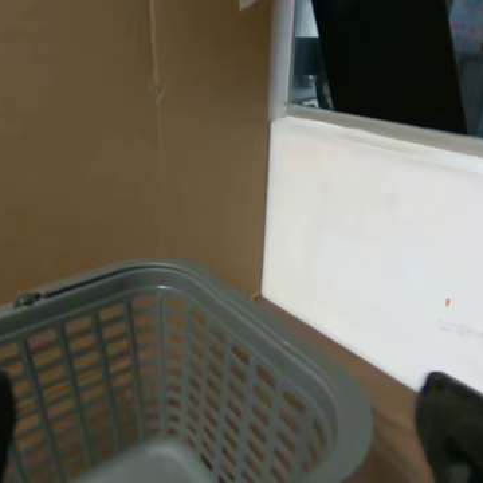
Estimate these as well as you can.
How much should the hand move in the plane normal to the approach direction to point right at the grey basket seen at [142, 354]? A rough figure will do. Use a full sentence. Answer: The alignment correction needed for the grey basket seen at [142, 354] in the end effector's frame is 8 centimeters to the left and 26 centimeters down.
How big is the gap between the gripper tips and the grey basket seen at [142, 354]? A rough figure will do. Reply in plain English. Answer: Straight-line range from the fingertips to the grey basket seen at [142, 354]: 41 centimeters.
